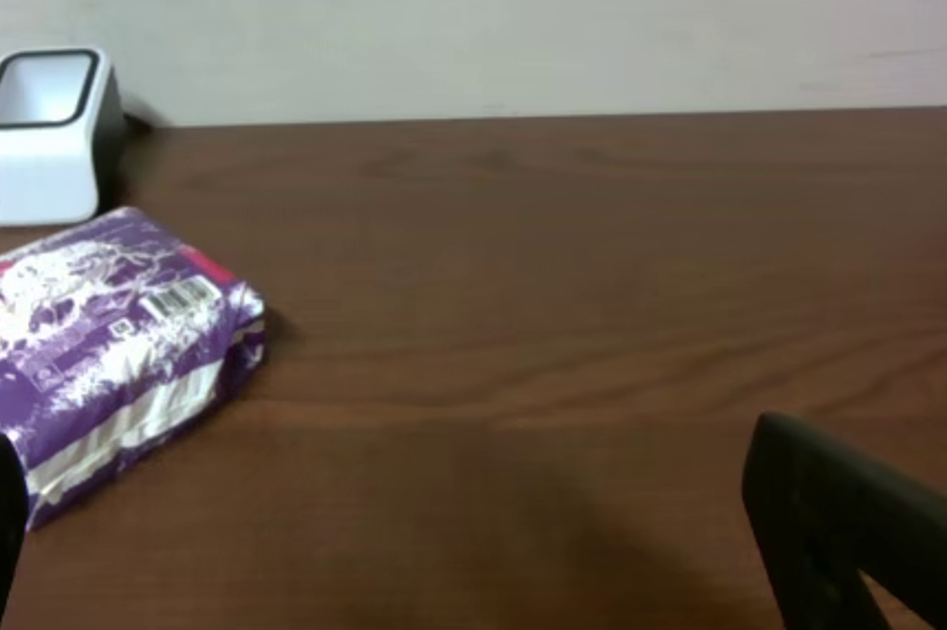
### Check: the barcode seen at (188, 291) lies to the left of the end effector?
yes

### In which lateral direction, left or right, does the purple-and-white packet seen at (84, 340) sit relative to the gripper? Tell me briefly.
Going by the photo, left.

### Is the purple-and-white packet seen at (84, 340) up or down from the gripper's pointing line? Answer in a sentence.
Shift down.

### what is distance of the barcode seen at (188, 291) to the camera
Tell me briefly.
Looks like 31.1cm.

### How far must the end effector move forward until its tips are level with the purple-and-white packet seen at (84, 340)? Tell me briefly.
The purple-and-white packet seen at (84, 340): 16.5cm.

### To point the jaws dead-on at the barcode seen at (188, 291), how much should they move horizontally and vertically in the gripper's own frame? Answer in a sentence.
Go 8.0cm to the left and 8.2cm down.

